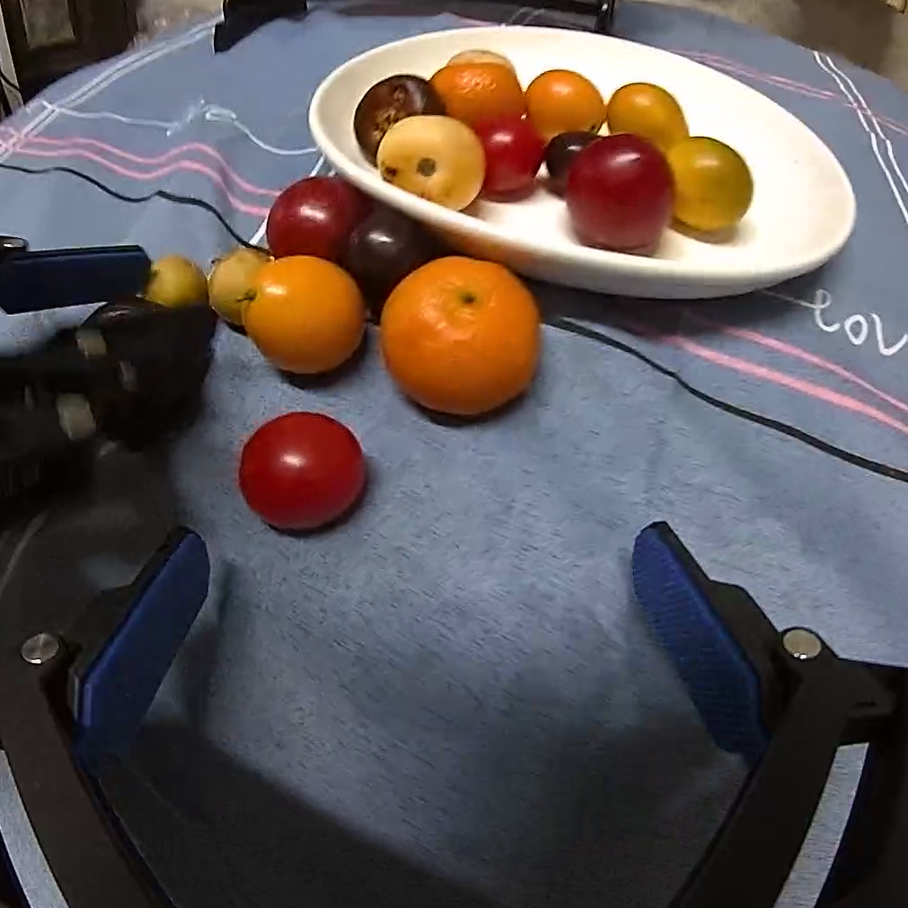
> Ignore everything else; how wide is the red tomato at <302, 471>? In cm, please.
3.1 centimetres
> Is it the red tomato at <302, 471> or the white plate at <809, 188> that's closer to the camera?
The red tomato
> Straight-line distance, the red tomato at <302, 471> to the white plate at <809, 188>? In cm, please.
25.0 centimetres
